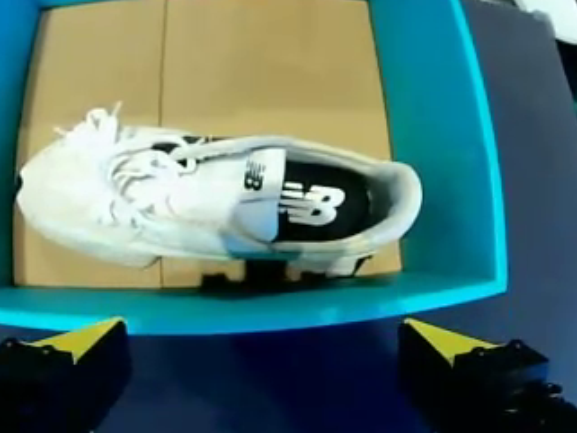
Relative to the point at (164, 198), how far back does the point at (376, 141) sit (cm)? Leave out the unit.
12.4
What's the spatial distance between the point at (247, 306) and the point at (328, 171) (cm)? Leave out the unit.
11.7
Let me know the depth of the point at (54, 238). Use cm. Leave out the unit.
23.9
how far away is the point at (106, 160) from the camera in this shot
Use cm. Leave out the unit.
21.8
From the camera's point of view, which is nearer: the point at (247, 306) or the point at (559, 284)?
point at (247, 306)
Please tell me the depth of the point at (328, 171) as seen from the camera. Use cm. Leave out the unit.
27.1
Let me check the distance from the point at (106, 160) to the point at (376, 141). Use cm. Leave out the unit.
23.5
